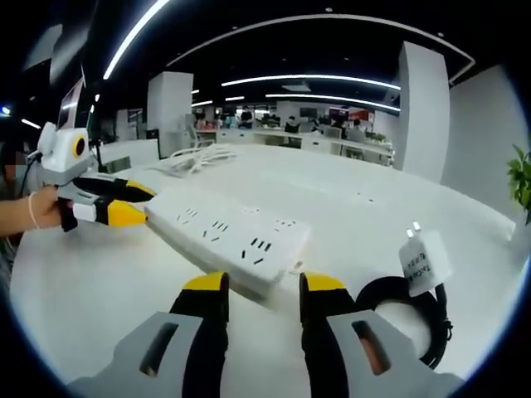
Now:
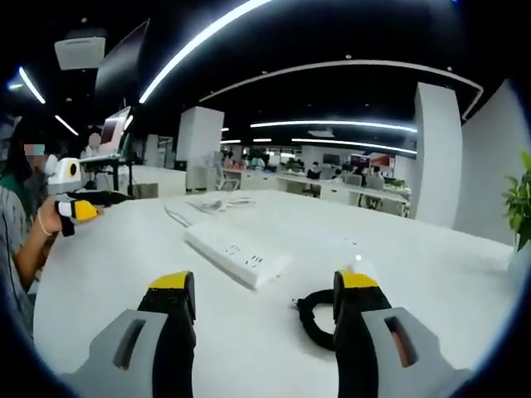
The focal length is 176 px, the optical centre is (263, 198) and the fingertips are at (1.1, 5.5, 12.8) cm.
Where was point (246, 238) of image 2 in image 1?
[234, 207]
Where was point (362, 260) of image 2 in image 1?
[422, 229]
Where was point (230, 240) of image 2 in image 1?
[212, 213]
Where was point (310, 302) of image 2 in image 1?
[369, 296]
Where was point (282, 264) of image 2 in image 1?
[301, 244]
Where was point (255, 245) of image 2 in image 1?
[251, 217]
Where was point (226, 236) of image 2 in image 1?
[206, 209]
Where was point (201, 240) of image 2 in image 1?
[166, 219]
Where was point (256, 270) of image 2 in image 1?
[263, 266]
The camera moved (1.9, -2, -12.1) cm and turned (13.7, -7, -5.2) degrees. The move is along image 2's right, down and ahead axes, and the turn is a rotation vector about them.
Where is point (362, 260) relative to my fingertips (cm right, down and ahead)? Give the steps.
In image 1: (422, 229)
Lens distortion: too large to triangulate
Estimated depth ≈ 19.1 cm
Right of the camera ≈ 12.7 cm
Down from the camera ≈ 8.0 cm
From the fingertips = (right, down, depth) - fingertips = (12.7, 8.0, 19.1) - (1.1, 5.5, 12.8) = (11.6, 2.5, 6.3) cm
If I closed now, would that point be between the fingertips? no
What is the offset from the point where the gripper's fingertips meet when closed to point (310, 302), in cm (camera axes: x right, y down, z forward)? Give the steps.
In image 1: (369, 296)
Lens distortion: too large to triangulate
Estimated depth ≈ 18.1 cm
Right of the camera ≈ 5.7 cm
Down from the camera ≈ 12.5 cm
From the fingertips = (right, down, depth) - fingertips = (5.7, 12.5, 18.1) - (1.1, 5.5, 12.8) = (4.6, 7.0, 5.3) cm
If I closed now, would that point be between the fingertips? no
